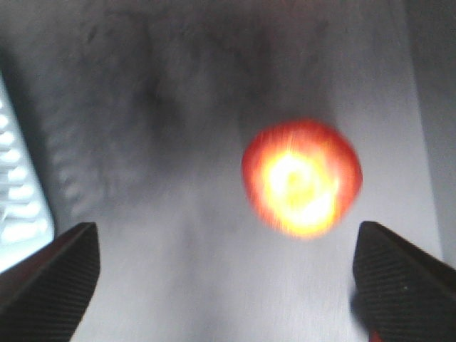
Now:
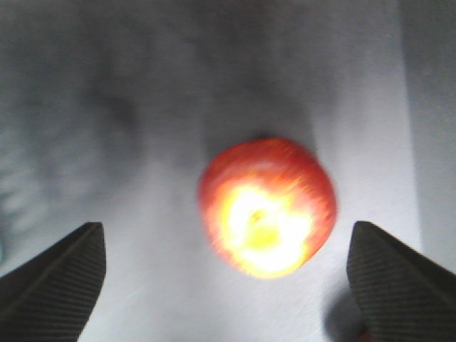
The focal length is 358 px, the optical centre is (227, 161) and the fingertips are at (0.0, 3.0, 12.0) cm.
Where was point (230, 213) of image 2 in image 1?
[271, 173]
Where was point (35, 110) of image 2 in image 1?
[95, 110]
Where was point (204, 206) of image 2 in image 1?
[248, 171]
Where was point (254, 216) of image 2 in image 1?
[292, 178]
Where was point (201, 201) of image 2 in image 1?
[246, 168]
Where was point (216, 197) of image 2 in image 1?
[259, 161]
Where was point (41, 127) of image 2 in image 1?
[99, 125]
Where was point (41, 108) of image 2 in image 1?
[100, 108]
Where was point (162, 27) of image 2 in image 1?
[207, 39]
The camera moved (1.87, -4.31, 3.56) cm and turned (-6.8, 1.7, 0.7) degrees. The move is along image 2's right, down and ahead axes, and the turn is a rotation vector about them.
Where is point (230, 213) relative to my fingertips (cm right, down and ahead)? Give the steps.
Match in image 1: (271, 173)
Lens distortion: small
Without the rotation = (271, 173) rotated by (6.8, -1.7, -0.7) degrees = (260, 130)
Shift in y = 130 - 213 = -83 px
Pixels from centre = 130 - 161 = -31 px
Depth = (focal length * move down - pixels from centre * move ahead) / shift = (358 * (-4.31) - (-31) * 3.56) / (-83) = (-1542.98 - (-110.36)) / (-83) = -1432.62 / (-83) = 17.3 cm
Right of the camera = (x - centre x) * depth / focal length = (230 - 227) * 17.3 / 358 = 0.1 cm
Down from the camera = (y - centre y) * depth / focal length = (213 - 161) * 17.3 / 358 = 2.5 cm
Offset = (right, down, depth) - fingertips = (0.1, 2.5, 17.3) - (0.0, 3.0, 12.0) = (0.1, -0.5, 5.3) cm
Between the fingers? no
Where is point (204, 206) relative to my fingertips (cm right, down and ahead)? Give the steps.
Match in image 1: (248, 171)
Lens distortion: small
Without the rotation = (248, 171) rotated by (6.8, -1.7, -0.7) degrees = (237, 128)
Shift in y = 128 - 206 = -78 px
Pixels from centre = 128 - 161 = -33 px
Depth = (focal length * move down - pixels from centre * move ahead) / shift = (358 * (-4.31) - (-33) * 3.56) / (-78) = (-1542.98 - (-117.48)) / (-78) = -1425.5 / (-78) = 18.3 cm
Right of the camera = (x - centre x) * depth / focal length = (204 - 227) * 18.3 / 358 = -1.2 cm
Down from the camera = (y - centre y) * depth / focal length = (206 - 161) * 18.3 / 358 = 2.3 cm
Offset = (right, down, depth) - fingertips = (-1.2, 2.3, 18.3) - (0.0, 3.0, 12.0) = (-1.2, -0.7, 6.3) cm
Between the fingers? no
